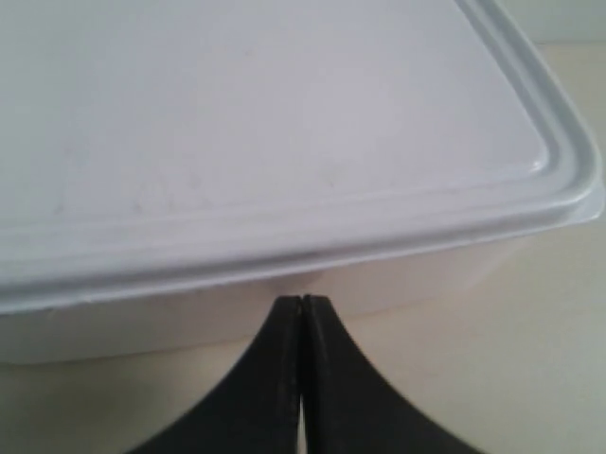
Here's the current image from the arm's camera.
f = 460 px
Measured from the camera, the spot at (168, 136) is 11 centimetres away.
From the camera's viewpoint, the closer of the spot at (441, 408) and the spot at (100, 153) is the spot at (100, 153).
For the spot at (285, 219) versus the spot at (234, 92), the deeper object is the spot at (234, 92).
